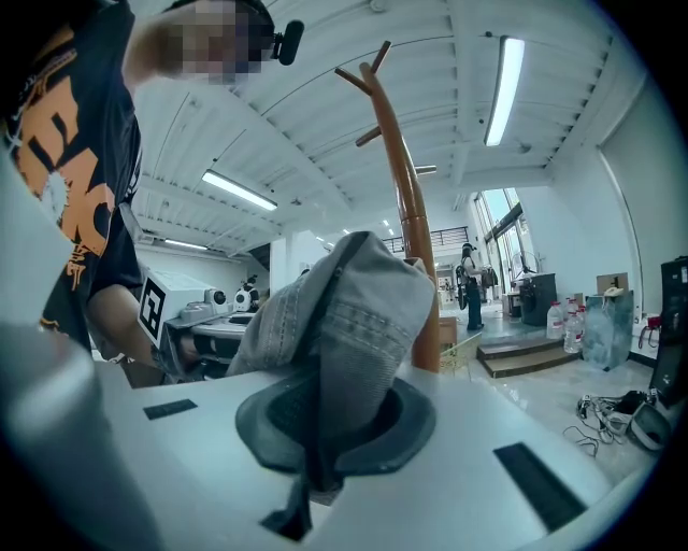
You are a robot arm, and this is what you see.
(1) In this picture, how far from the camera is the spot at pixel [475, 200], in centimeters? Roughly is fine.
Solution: 525 cm.
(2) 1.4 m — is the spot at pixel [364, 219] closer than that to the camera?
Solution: Nope.
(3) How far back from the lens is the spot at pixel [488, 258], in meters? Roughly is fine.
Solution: 5.06 m.
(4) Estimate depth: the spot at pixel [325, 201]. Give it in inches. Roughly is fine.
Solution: 119 in.
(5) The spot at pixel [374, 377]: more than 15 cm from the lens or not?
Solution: Nope.
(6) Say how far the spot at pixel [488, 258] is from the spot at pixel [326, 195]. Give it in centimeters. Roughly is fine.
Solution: 648 cm.
